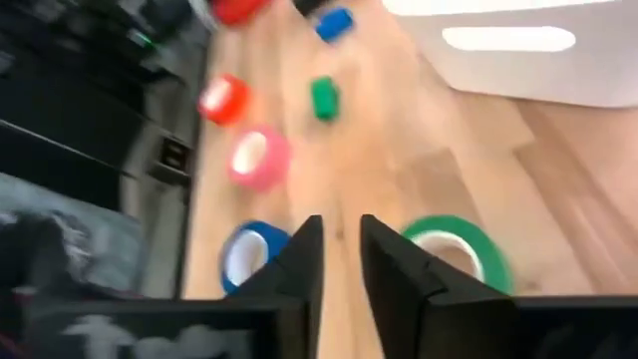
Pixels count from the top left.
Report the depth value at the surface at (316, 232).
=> 9.1 cm.
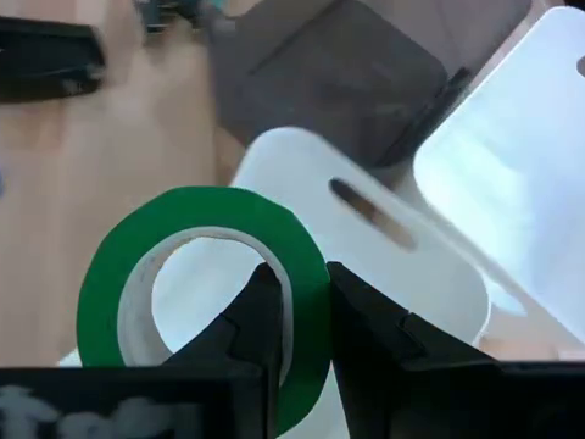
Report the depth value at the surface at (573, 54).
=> 28.5 cm.
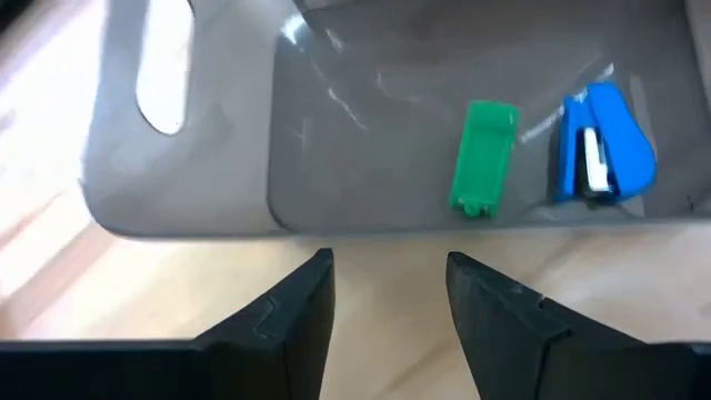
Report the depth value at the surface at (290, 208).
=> 17.2 cm.
